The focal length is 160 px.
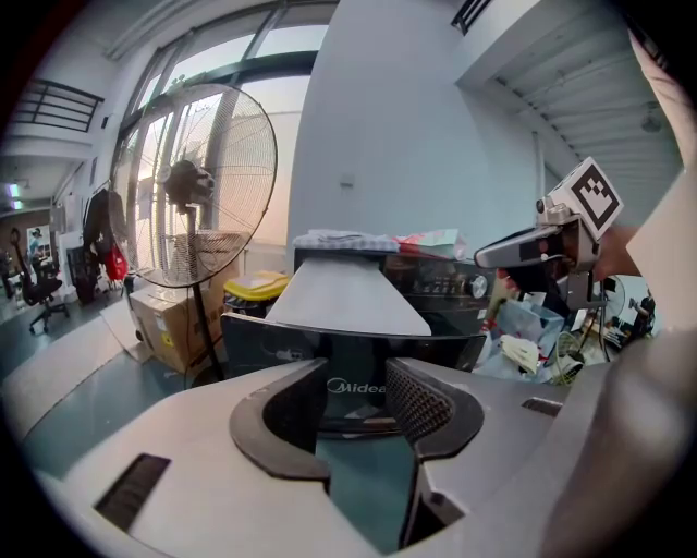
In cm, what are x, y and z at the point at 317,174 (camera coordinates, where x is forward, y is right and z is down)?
(96.7, -22.6, -67.8)

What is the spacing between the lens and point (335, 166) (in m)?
0.960

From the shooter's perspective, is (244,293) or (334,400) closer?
(334,400)

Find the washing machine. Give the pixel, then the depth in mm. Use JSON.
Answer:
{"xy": [435, 286], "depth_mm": 389}

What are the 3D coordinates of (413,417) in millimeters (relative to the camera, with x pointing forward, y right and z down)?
(67, 32, 72)

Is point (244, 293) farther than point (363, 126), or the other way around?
point (363, 126)

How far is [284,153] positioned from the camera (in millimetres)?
1186

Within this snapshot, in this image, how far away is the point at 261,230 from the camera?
1.380m

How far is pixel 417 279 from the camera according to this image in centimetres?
37.9

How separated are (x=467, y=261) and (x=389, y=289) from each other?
331 millimetres

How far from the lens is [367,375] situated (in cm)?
9.8

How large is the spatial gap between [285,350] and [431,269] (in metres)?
0.375

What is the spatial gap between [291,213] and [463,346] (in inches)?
45.17

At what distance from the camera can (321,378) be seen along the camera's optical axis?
0.085 meters

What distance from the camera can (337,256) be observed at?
38.3 cm

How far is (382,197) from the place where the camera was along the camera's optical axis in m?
1.039

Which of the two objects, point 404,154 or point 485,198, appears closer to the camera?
point 404,154

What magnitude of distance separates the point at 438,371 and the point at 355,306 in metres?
0.103
